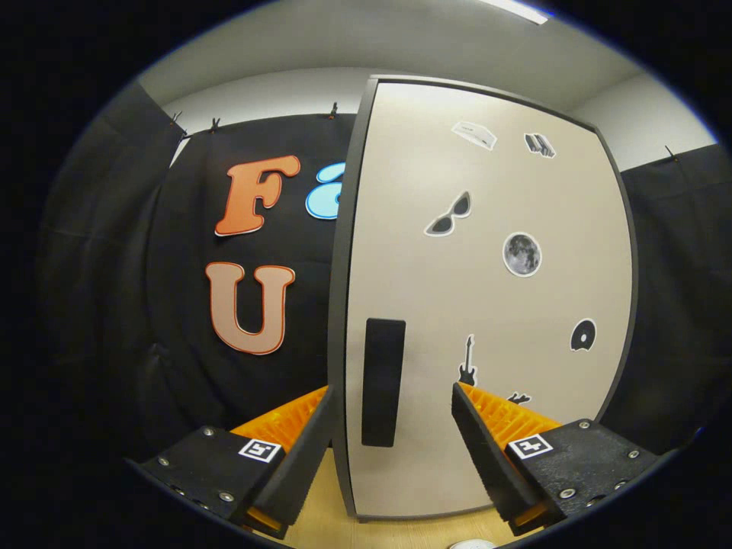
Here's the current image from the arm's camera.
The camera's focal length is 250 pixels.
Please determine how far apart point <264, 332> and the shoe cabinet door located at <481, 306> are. 62.5 cm
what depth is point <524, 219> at 19.8 cm
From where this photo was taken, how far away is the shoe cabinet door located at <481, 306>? 19.5 cm
